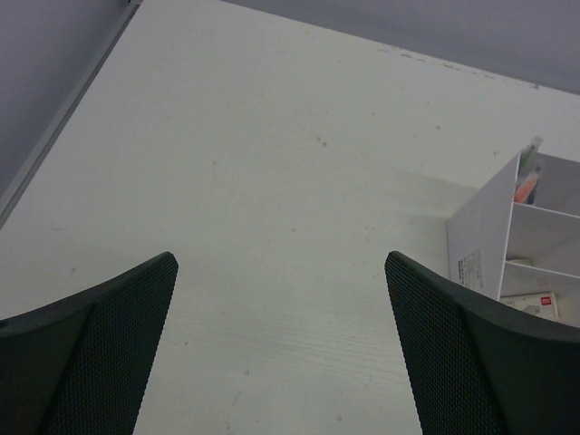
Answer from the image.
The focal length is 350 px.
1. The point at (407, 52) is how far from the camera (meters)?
~0.578 m.
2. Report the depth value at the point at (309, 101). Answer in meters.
~0.490 m.
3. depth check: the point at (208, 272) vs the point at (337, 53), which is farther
The point at (337, 53).
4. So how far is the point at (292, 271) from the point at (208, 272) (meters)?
~0.085 m.
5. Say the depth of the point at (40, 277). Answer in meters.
~0.328 m.
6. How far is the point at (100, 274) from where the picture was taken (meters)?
~0.339 m.
